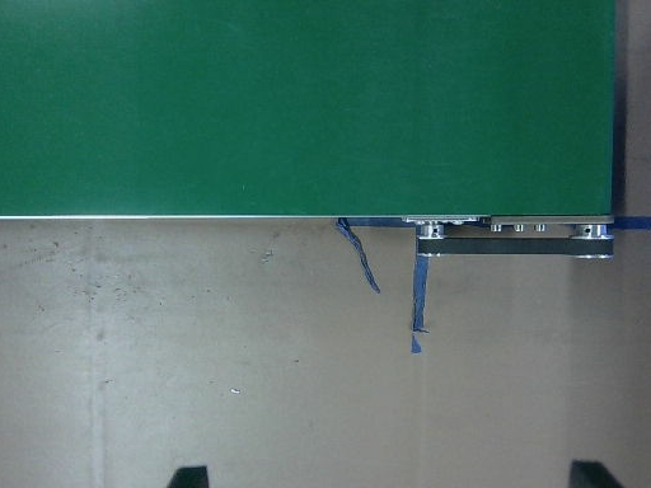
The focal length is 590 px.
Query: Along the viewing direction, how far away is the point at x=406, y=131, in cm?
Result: 37.6
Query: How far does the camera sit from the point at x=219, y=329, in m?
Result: 0.455
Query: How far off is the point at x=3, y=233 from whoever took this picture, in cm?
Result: 45.7
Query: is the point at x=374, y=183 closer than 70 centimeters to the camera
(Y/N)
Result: Y.
